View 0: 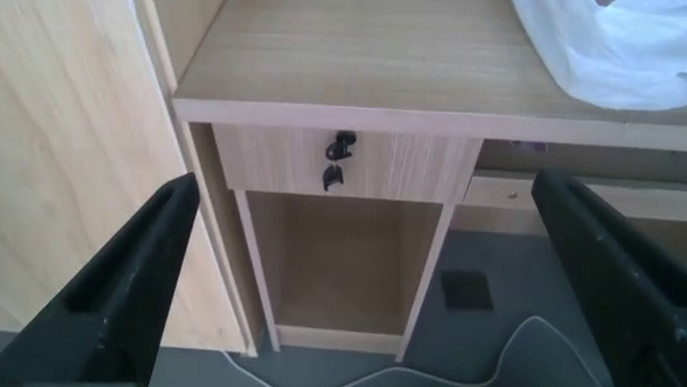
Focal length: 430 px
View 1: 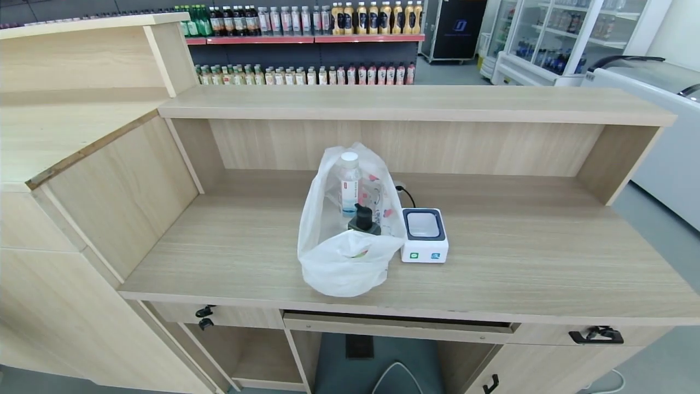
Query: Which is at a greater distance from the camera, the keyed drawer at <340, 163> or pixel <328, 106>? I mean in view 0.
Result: keyed drawer at <340, 163>
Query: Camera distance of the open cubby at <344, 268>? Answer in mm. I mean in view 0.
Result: 879
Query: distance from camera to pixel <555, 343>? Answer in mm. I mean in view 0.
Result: 910
